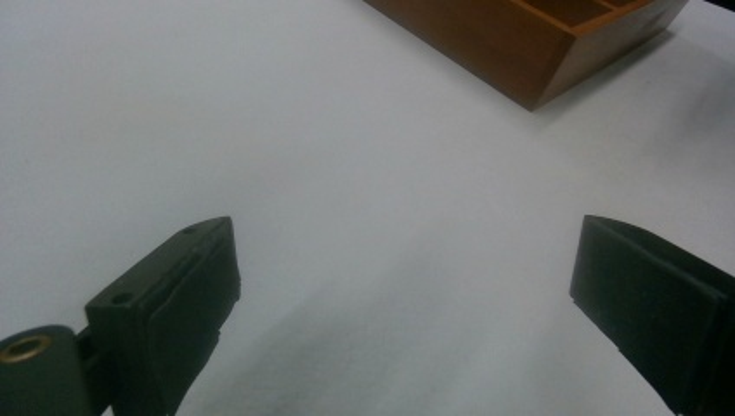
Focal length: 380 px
From the viewpoint of this photo, the spot at pixel (585, 389) is 135 millimetres away.
The distance from the camera to the spot at pixel (484, 321) is 146 millimetres.
The spot at pixel (141, 224) has a depth from the camera of 148 millimetres.
From the look of it, the spot at pixel (470, 262) is 162 millimetres from the camera.
